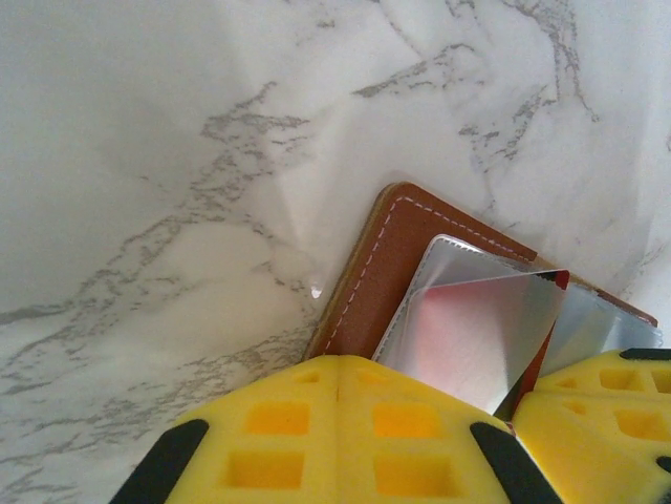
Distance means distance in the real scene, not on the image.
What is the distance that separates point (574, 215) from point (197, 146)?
0.11 metres

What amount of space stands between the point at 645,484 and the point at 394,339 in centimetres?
6.4

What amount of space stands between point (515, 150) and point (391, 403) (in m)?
0.07

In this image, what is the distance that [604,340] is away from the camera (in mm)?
144

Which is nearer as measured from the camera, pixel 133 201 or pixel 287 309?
pixel 133 201

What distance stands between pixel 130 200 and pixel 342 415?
0.152 feet

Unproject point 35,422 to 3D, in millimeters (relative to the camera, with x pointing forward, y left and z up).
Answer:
(66, 48, -28)

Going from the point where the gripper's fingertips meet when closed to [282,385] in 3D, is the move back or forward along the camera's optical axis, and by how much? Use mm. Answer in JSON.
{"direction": "back", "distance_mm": 20}

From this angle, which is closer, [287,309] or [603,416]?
[287,309]

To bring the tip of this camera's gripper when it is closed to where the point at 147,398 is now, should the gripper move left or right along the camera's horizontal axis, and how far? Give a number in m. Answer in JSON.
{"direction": "left", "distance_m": 0.035}

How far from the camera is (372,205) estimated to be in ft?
0.28

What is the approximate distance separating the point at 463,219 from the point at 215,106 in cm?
5.8

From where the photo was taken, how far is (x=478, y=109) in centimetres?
8.9

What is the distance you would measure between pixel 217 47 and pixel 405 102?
0.119ft

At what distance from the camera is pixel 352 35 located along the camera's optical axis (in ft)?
0.22

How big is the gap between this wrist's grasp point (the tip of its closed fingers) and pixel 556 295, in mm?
65

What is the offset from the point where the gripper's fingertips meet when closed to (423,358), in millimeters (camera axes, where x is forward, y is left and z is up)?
(4, -21, 3)

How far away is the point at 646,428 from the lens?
0.11 m

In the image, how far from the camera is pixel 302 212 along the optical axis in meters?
0.08

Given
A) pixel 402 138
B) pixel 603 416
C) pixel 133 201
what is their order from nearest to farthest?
pixel 133 201, pixel 402 138, pixel 603 416

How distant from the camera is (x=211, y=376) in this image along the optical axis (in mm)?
79

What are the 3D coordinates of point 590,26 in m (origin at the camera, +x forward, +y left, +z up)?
(0.097, -0.061, 0.053)

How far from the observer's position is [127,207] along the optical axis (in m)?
0.06

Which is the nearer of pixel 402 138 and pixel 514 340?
pixel 402 138

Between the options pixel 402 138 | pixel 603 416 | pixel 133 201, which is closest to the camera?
pixel 133 201

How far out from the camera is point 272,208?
0.07 metres

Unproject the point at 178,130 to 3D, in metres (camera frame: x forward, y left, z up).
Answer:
(0.060, 0.023, 0.018)
